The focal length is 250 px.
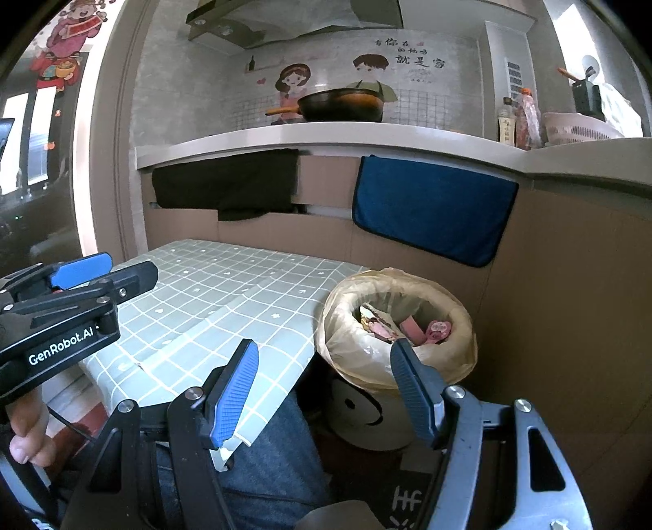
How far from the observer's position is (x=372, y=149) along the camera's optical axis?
0.523 metres

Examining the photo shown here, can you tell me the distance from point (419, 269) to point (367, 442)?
1.338ft

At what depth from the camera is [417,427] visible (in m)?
0.074

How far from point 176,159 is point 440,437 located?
990 mm

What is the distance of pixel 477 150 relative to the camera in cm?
41.1

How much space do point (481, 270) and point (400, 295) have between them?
24.1cm

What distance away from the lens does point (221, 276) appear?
52.2 centimetres

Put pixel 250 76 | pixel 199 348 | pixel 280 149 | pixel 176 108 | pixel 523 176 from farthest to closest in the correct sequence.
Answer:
pixel 250 76 > pixel 176 108 > pixel 280 149 > pixel 523 176 > pixel 199 348

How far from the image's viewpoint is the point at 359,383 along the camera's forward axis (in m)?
0.312

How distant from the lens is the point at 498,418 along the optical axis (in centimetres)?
6.1

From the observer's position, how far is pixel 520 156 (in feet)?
1.225

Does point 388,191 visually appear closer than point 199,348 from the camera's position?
No

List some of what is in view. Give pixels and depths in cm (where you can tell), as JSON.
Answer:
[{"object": "collected trash", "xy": [401, 326]}, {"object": "trash bin", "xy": [464, 322], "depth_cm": 35.9}]

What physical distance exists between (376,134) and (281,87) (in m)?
0.912

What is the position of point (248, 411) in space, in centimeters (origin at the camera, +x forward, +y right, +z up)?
(22.4, -7.9, -13.9)

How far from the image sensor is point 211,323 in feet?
1.170

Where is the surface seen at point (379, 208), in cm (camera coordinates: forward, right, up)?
(55.5, 12.6, 15.8)
